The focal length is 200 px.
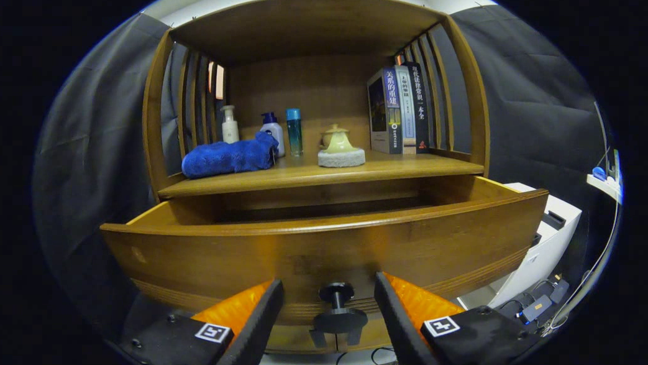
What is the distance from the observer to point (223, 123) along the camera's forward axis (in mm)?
494

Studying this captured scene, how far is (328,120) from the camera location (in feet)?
1.97

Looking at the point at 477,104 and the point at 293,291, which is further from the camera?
the point at 477,104

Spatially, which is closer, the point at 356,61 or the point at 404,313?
the point at 404,313

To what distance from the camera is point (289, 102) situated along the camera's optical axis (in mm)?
576

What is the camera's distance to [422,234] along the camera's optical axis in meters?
0.13

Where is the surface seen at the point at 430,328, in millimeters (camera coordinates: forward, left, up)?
(54, -45, -68)

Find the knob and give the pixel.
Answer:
[337,294]

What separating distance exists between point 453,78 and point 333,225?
3.799 ft

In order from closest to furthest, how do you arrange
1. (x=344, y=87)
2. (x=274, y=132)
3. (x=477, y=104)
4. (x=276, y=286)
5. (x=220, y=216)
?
(x=276, y=286), (x=477, y=104), (x=220, y=216), (x=274, y=132), (x=344, y=87)

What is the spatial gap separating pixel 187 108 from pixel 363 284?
500mm

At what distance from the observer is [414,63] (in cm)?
39.4

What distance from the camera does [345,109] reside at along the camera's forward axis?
23.32 inches

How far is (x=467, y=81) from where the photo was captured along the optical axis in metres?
0.25

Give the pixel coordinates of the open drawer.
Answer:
[321, 247]

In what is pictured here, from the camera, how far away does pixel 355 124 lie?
23.93 inches

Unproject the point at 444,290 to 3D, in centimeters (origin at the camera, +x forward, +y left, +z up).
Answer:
(14.4, -11.8, -11.7)

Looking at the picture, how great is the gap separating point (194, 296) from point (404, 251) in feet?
0.67
